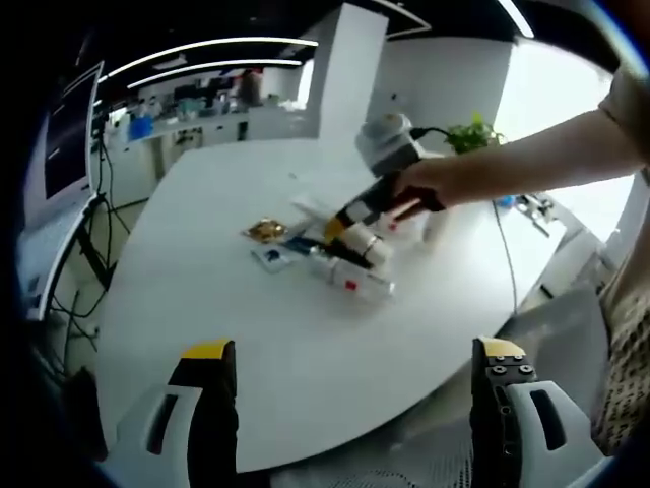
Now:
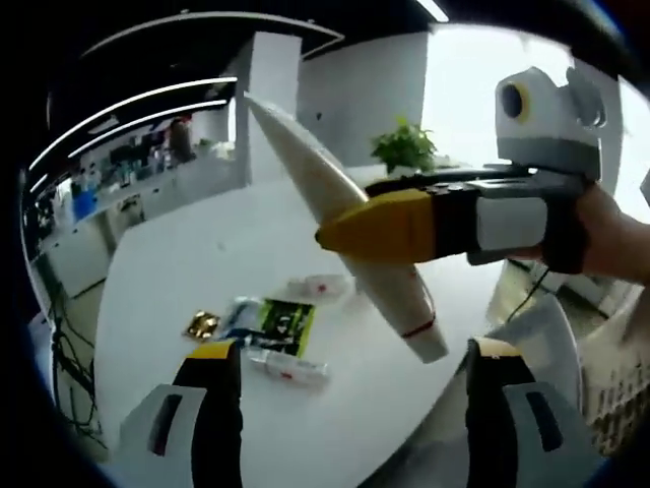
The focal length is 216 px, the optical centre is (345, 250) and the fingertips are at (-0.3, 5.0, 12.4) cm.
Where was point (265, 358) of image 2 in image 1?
[333, 264]
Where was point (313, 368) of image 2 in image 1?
[380, 284]
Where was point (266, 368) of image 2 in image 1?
[332, 274]
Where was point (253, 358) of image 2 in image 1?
[320, 262]
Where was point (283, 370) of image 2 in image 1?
[350, 279]
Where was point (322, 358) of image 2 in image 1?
[390, 278]
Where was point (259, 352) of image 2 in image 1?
[327, 259]
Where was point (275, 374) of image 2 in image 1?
[339, 283]
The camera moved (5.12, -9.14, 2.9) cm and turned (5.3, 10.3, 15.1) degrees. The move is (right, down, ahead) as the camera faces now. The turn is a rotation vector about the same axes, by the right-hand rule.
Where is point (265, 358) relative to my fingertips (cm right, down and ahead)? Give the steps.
Match in image 1: (333, 264)
Lens distortion: too large to triangulate
Depth ≈ 25.1 cm
Right of the camera ≈ -10.8 cm
Down from the camera ≈ 14.5 cm
Offset = (right, down, depth) − fingertips = (-10.8, 14.5, 25.1) − (-0.3, 5.0, 12.4) = (-10.5, 9.5, 12.7) cm
Would the fingertips close on that exact spot? no
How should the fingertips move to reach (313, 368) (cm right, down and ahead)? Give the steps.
Match in image 1: (380, 284)
Lens distortion: too large to triangulate
Depth ≈ 24.5 cm
Right of the camera ≈ -4.1 cm
Down from the camera ≈ 15.1 cm
Offset = (right, down, depth) − fingertips = (-4.1, 15.1, 24.5) − (-0.3, 5.0, 12.4) = (-3.8, 10.1, 12.1) cm
Would the fingertips close on that exact spot? no
